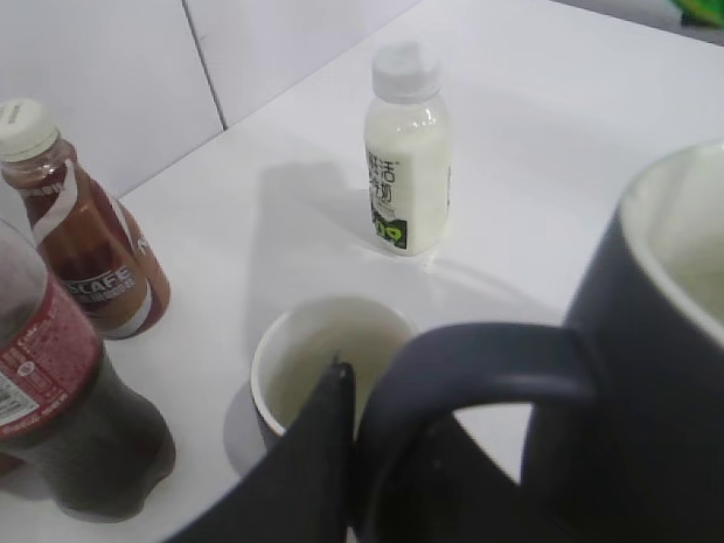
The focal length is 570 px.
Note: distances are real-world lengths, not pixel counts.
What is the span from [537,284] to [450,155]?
0.104 metres

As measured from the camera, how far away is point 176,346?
37.7cm

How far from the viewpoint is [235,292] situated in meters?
0.402

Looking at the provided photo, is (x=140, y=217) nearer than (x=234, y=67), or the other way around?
(x=140, y=217)

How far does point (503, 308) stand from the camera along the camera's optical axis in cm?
37.5

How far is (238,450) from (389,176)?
184mm

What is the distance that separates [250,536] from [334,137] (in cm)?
47.0

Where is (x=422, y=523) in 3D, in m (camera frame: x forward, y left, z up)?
(0.071, -0.007, -0.031)

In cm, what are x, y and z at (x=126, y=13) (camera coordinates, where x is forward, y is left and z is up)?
(40.9, 16.8, 18.5)

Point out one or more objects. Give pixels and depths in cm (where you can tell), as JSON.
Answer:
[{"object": "cola bottle", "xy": [56, 415], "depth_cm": 22.7}, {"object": "white milk bottle", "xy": [406, 168], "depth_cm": 34.8}, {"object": "black mug", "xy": [326, 367]}]

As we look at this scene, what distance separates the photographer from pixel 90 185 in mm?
323

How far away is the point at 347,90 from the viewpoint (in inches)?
21.87

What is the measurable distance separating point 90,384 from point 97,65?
0.272 meters

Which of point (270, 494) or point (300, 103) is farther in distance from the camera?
point (300, 103)

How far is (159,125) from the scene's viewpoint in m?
0.476

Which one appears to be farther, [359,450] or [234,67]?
[234,67]

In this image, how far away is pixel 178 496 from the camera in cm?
31.4

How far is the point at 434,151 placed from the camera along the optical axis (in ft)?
1.137
